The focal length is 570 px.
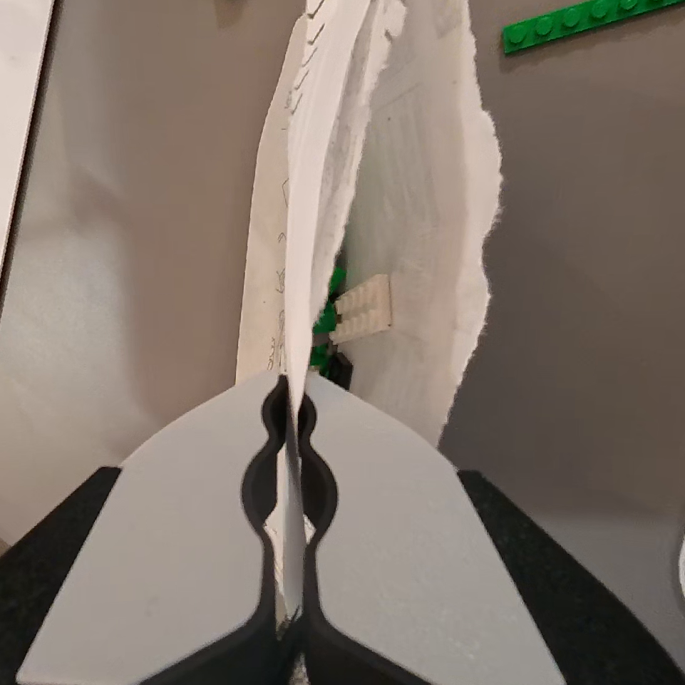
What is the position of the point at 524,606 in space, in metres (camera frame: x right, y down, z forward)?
(0.023, 0.034, 0.072)

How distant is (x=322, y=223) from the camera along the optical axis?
0.386 feet

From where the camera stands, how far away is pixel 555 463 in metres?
0.235

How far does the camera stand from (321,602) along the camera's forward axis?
0.069 meters

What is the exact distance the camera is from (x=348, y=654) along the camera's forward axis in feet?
0.211

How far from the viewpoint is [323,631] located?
66mm

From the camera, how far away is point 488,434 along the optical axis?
238 mm

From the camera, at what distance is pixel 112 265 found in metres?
0.256

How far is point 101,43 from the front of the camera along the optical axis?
24.1 centimetres

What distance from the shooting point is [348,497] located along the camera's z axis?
0.088 metres
